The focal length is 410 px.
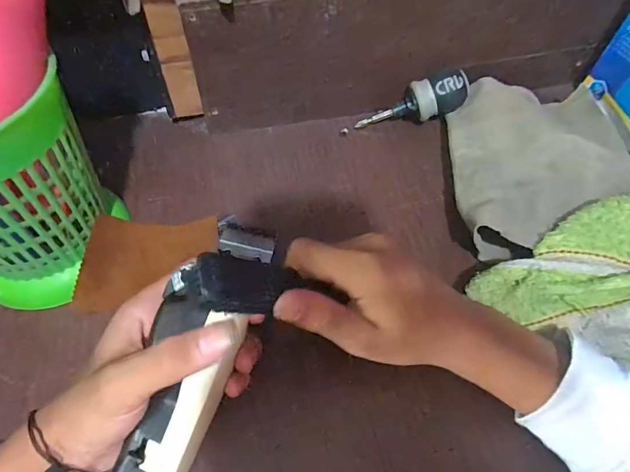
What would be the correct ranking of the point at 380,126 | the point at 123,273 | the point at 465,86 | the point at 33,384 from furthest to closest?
the point at 380,126, the point at 465,86, the point at 123,273, the point at 33,384

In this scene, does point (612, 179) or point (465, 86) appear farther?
point (465, 86)

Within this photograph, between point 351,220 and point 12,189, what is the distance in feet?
0.782

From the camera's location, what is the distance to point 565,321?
0.282 metres

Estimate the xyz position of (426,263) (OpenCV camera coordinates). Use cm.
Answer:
(8.9, 2.2, 33.3)

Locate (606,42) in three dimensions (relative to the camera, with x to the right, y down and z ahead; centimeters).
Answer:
(28.1, -18.8, 40.9)

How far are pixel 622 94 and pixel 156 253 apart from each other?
45.4 centimetres

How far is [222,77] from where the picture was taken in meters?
0.356

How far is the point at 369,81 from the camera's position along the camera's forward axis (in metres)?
0.402

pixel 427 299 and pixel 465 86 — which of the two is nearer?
pixel 427 299

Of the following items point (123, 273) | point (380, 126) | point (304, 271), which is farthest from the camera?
point (380, 126)

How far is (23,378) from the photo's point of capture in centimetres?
26.5

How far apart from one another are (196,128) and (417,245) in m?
0.246

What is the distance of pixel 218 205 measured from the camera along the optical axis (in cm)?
35.1

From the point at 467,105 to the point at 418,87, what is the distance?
1.99 inches

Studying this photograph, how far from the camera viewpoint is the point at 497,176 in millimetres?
334

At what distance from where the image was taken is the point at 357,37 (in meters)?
0.360

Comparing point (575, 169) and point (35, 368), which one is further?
point (575, 169)

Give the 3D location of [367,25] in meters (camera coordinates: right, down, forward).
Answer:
(0.044, -0.182, 0.352)

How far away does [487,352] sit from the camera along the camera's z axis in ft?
0.755

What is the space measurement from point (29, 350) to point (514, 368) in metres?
0.311

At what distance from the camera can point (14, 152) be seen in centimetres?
20.5

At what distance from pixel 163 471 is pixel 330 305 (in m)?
0.117
